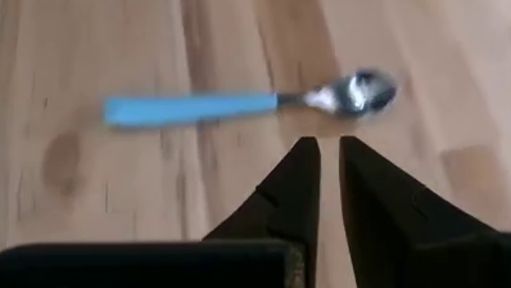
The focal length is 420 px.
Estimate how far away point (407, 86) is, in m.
0.253
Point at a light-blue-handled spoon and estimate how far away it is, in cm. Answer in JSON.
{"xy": [358, 94], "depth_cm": 23.5}
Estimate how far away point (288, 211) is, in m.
0.066
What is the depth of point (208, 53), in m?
0.239
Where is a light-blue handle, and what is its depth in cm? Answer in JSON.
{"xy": [131, 112], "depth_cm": 20.8}
